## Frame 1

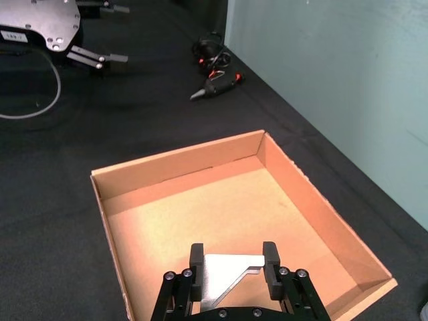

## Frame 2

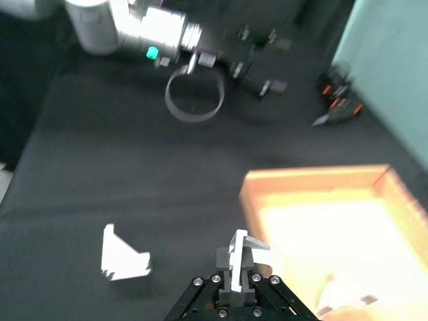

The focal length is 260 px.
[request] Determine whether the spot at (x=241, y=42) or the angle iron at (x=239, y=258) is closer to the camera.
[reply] The angle iron at (x=239, y=258).
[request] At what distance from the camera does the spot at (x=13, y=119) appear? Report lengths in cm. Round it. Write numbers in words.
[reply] Ninety-six centimetres.
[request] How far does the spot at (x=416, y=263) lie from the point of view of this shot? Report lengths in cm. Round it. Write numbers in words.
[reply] Thirty-one centimetres.
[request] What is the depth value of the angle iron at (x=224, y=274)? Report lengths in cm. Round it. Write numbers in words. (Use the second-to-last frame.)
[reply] Fourteen centimetres.
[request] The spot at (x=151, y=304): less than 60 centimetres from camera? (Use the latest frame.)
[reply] Yes.
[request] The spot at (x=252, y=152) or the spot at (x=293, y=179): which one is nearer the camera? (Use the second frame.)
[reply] The spot at (x=293, y=179).
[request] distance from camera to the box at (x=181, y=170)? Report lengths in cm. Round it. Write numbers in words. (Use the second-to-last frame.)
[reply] Thirty centimetres.
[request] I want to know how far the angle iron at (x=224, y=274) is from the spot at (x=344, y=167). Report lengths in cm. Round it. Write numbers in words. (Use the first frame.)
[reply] Twenty-eight centimetres.
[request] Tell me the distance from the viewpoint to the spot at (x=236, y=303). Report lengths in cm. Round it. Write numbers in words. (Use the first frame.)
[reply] Twenty-two centimetres.
